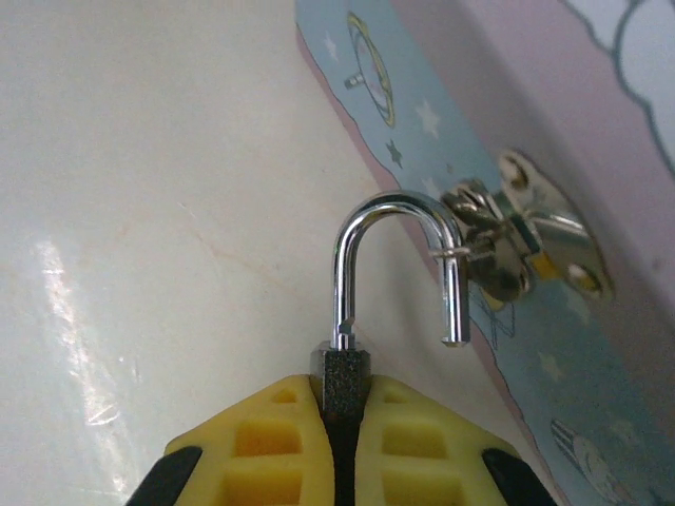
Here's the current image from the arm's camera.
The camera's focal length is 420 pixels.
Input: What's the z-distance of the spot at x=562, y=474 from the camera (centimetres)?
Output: The depth is 9.9 centimetres.
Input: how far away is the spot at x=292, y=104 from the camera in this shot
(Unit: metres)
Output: It's about 0.121 metres away.
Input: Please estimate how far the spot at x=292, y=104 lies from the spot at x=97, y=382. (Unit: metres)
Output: Close to 0.093 metres.
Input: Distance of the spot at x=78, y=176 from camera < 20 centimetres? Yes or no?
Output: Yes.
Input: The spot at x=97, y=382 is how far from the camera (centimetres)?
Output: The spot at x=97, y=382 sits about 10.8 centimetres away.
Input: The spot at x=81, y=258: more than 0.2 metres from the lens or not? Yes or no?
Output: No.
